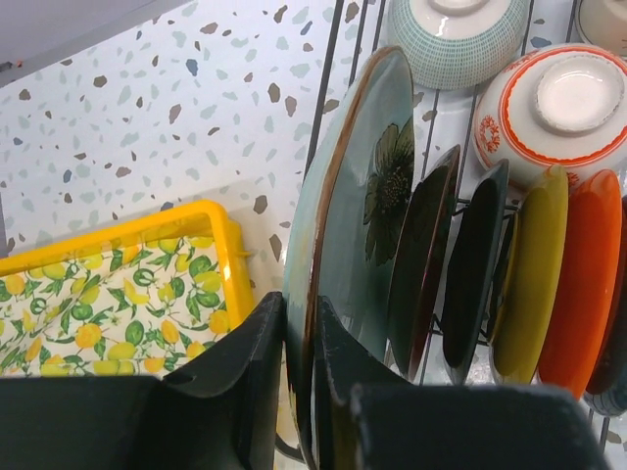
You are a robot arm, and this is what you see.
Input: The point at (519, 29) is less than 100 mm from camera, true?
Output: no
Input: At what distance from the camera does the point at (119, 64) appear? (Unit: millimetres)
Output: about 434 mm
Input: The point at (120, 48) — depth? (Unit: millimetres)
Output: about 435 mm
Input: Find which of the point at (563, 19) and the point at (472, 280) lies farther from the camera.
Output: the point at (563, 19)
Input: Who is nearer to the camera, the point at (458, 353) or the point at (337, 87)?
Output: the point at (458, 353)
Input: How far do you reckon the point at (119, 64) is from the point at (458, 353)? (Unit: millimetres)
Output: about 464 mm
